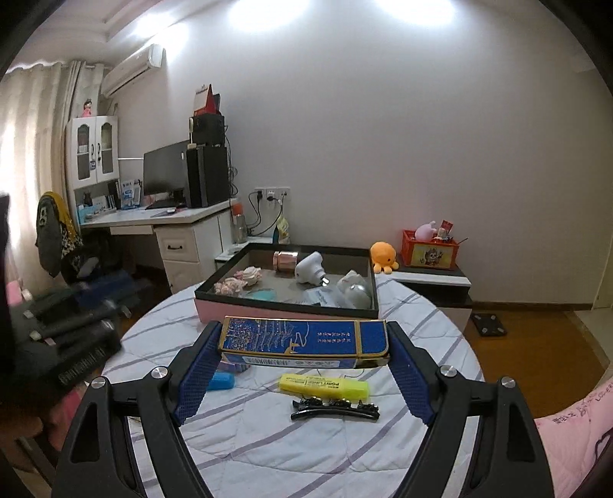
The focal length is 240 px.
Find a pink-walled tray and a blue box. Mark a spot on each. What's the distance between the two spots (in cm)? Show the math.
Pink-walled tray: at (287, 247), depth ≈ 53.1 cm
Blue box: at (303, 339), depth ≈ 10.0 cm
Offset across the image ≈ 7.5 cm
Depth offset = 53.1 − 10.0 = 43.1 cm
Straight-line distance = √(offset across the image² + depth offset²) = √(7.5² + 43.1²) = 43.7 cm
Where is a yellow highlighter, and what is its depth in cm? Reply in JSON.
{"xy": [324, 385], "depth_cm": 23.6}
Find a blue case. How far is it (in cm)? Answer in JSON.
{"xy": [220, 381], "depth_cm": 23.9}
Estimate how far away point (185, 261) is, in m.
1.207
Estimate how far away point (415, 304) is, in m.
0.387
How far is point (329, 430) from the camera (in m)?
0.193
